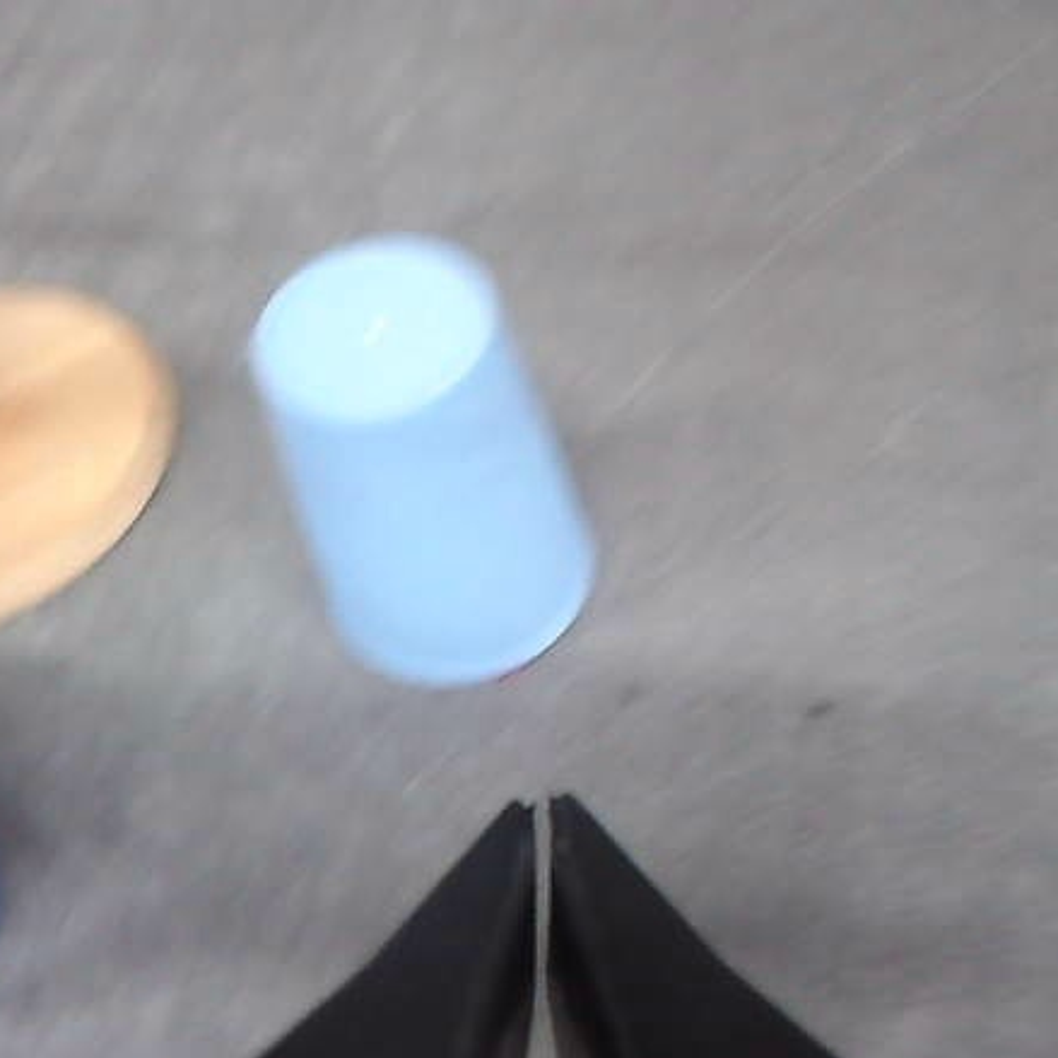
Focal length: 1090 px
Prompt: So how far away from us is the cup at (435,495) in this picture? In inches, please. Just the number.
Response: 10.3

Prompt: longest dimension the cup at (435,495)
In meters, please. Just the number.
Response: 0.127

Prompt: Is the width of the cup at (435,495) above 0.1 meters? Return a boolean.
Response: False

